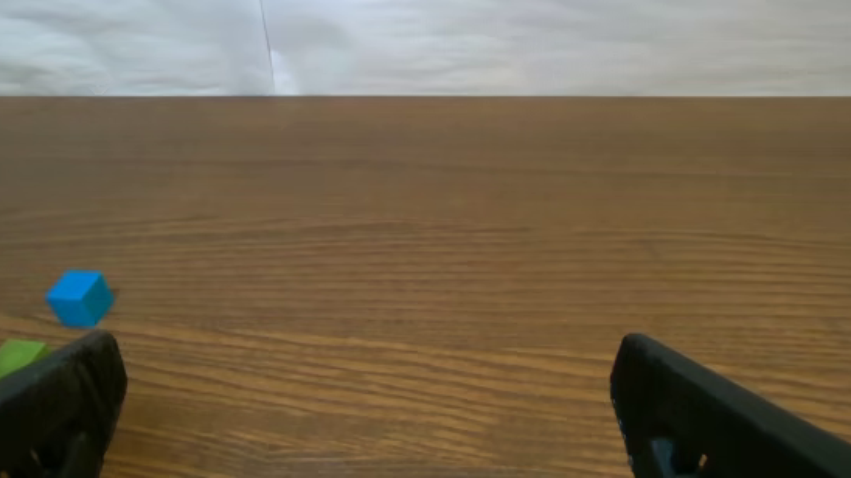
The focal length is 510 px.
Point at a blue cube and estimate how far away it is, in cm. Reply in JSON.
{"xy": [79, 297], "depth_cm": 33.1}
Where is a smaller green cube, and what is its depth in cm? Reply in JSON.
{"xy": [17, 353], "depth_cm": 28.8}
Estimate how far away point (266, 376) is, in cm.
30.2
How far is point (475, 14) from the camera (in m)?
0.56
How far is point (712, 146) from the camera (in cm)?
48.9
